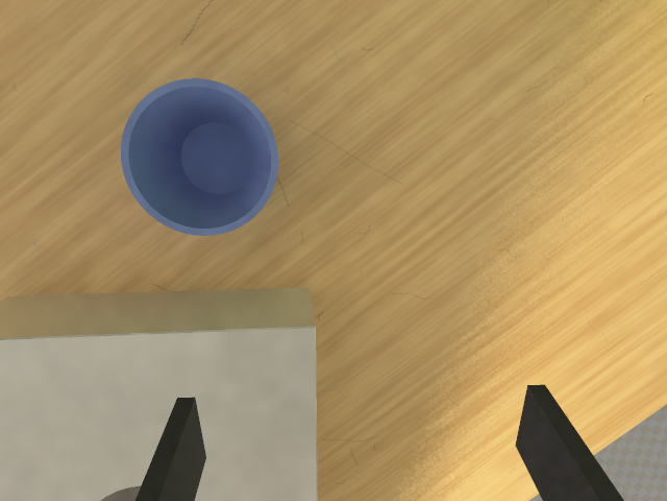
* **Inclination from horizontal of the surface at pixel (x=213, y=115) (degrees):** 75
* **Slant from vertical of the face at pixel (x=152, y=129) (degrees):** 15
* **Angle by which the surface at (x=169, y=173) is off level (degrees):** 75
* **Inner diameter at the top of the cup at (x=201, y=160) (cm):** 4.8
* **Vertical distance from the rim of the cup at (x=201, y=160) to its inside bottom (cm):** 3.5
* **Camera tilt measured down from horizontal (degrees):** 76
